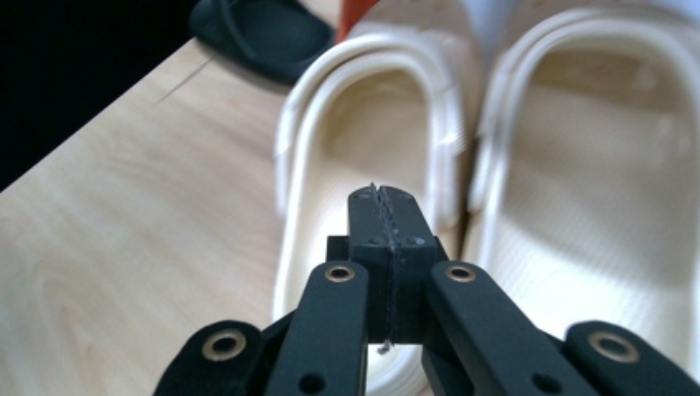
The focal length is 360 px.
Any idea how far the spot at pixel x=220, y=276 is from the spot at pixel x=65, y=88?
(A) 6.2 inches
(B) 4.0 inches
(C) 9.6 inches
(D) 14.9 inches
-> (D)
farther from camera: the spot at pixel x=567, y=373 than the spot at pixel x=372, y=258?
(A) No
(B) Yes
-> (A)
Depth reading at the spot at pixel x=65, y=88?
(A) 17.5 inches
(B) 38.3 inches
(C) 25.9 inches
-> (A)
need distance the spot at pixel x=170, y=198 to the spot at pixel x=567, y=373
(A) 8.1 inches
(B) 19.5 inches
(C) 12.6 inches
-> (C)
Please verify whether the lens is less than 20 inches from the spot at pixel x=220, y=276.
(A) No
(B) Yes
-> (B)
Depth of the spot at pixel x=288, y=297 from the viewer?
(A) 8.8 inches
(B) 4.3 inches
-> (A)
